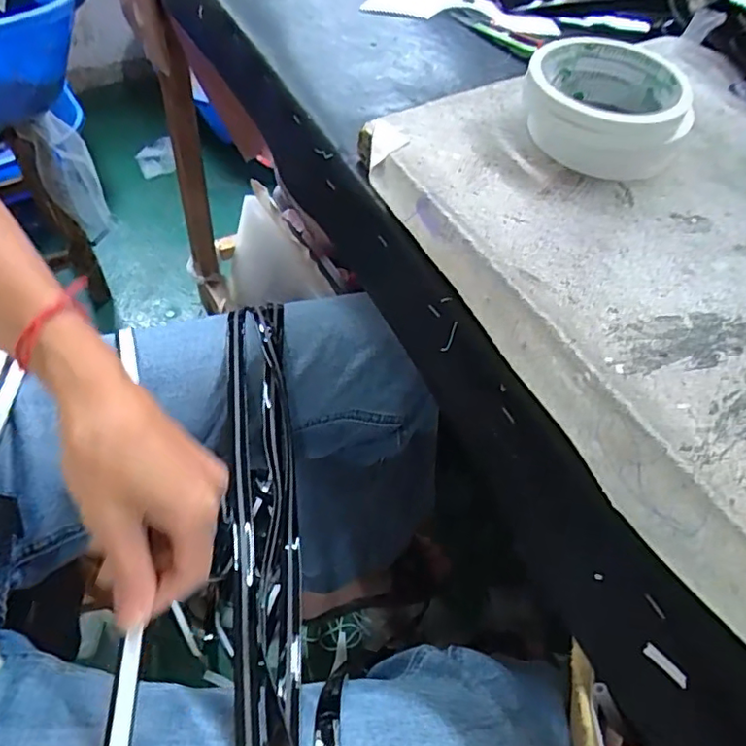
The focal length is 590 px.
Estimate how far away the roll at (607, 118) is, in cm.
34.1
